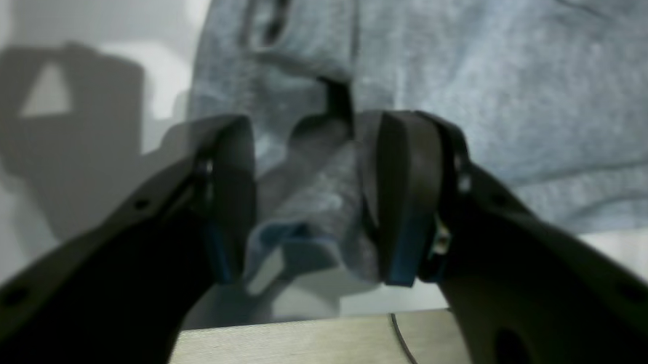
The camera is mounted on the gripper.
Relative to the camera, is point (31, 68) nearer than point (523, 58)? yes
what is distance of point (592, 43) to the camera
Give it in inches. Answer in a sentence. It's roughly 5.8 in from the lens.
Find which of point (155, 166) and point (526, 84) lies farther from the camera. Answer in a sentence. It would be point (526, 84).
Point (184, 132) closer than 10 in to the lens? yes
